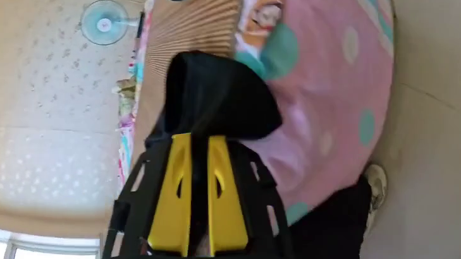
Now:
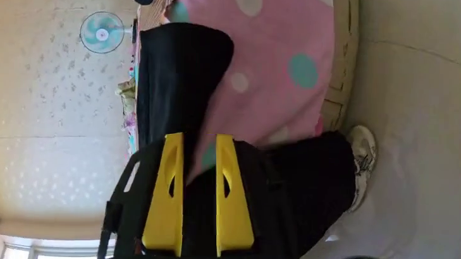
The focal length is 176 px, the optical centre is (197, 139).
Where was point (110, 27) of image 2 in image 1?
[114, 18]
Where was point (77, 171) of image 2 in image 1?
[62, 167]
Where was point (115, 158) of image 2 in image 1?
[103, 156]
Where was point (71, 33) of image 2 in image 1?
[70, 19]
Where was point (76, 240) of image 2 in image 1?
[56, 237]
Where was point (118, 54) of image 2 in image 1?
[118, 47]
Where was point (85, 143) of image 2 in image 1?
[73, 138]
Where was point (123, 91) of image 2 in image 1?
[122, 90]
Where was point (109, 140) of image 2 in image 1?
[99, 138]
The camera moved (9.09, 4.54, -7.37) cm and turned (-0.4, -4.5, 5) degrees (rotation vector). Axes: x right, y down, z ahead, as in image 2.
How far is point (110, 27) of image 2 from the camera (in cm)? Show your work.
Same point in image 1: (114, 18)
Lens distortion: too large to triangulate
Depth by eye ≈ 111.5 cm
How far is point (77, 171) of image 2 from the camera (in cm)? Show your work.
Same point in image 1: (62, 167)
Lens distortion: too large to triangulate
Depth by eye ≈ 172.5 cm
